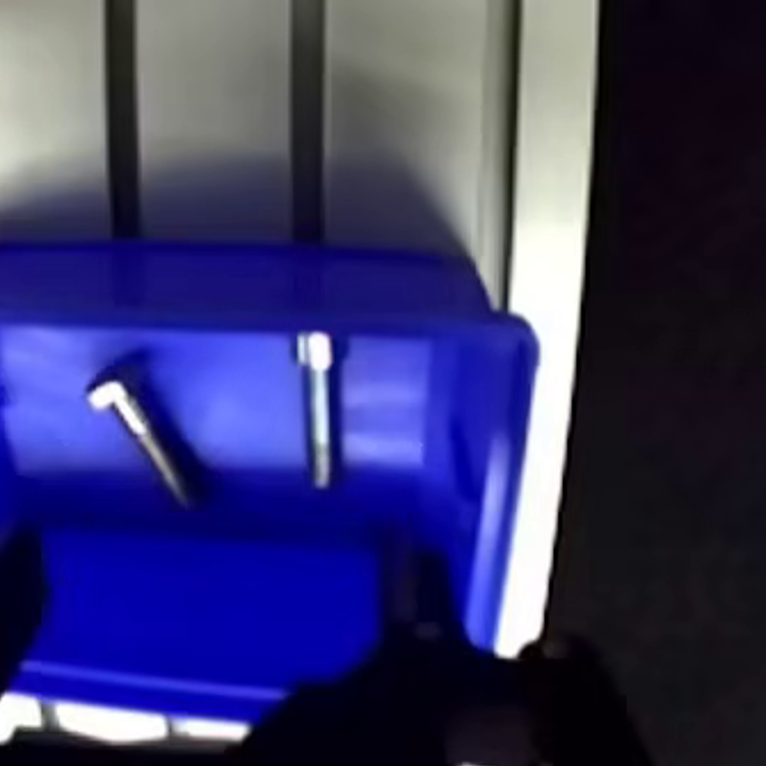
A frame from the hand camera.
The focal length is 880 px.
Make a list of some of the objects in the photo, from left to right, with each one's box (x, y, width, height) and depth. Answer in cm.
1. silver metal bolt: [87, 375, 107, 133], 22.9 cm
2. silver metal bolt: [297, 332, 37, 157], 22.7 cm

